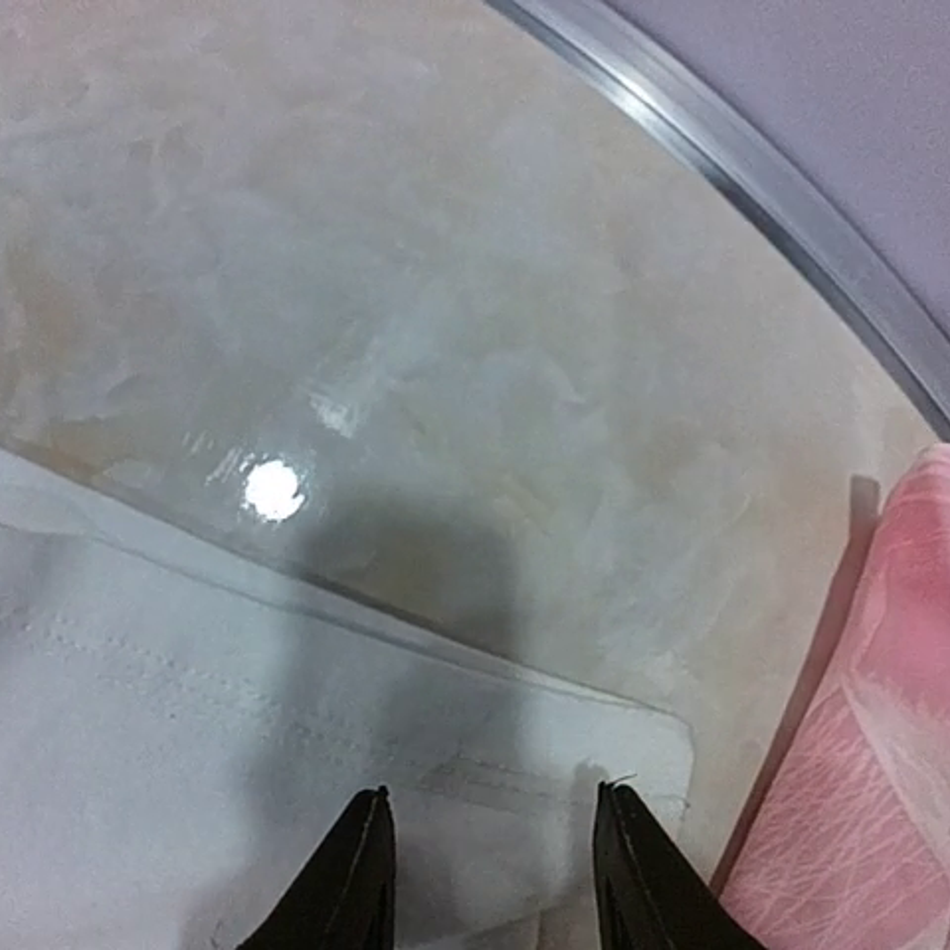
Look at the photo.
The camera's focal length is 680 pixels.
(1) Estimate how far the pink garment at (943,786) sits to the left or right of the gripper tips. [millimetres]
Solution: 78 millimetres to the right
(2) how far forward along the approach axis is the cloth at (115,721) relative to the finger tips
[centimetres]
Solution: approximately 0.7 centimetres
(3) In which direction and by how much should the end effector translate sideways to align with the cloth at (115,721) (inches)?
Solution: 2.5 inches to the left
